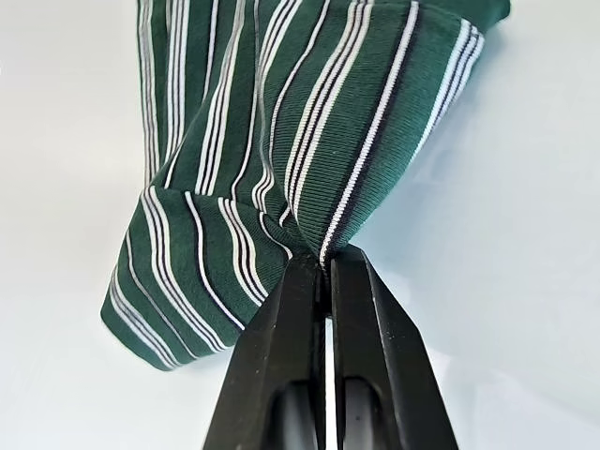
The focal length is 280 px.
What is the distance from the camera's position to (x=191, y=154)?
0.148 metres

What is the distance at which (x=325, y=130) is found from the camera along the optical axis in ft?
0.284

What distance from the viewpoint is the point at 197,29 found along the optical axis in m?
0.167

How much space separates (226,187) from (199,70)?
8.4 centimetres

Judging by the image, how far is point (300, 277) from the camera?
74 millimetres

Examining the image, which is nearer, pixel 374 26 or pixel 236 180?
pixel 374 26

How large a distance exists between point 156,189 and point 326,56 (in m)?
0.107

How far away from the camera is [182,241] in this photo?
0.131m

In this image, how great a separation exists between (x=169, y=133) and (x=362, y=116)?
0.142 meters

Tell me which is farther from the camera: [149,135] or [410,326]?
[149,135]

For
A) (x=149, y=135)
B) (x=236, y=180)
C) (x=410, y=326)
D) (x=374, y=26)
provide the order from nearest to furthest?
(x=410, y=326) → (x=374, y=26) → (x=236, y=180) → (x=149, y=135)

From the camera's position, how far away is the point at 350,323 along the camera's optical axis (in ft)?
0.203

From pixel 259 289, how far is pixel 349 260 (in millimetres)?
50

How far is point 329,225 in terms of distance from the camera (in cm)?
8.3

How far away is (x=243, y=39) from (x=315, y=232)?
12.2 centimetres

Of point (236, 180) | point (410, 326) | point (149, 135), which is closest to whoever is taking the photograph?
point (410, 326)

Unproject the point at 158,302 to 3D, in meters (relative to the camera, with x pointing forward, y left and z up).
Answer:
(0.138, 0.073, -0.030)

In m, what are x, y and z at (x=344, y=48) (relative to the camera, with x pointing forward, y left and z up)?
(0.090, -0.011, 0.061)

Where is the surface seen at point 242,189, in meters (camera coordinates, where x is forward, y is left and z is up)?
(0.135, 0.032, 0.024)

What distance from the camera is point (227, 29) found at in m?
0.160

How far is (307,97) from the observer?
0.092 meters
